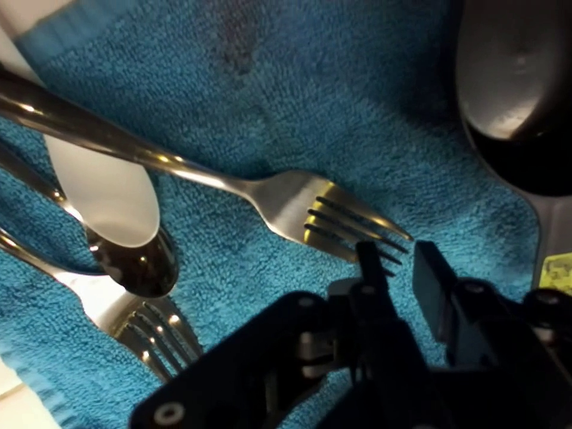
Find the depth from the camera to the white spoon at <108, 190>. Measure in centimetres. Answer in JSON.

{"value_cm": 17.3}

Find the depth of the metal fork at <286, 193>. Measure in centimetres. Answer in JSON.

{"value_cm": 17.3}

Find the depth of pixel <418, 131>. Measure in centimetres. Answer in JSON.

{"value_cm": 17.1}

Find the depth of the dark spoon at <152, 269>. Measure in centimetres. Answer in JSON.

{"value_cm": 18.1}

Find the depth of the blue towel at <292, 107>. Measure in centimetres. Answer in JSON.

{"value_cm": 17.0}

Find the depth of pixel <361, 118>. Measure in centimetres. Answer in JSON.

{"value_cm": 17.0}

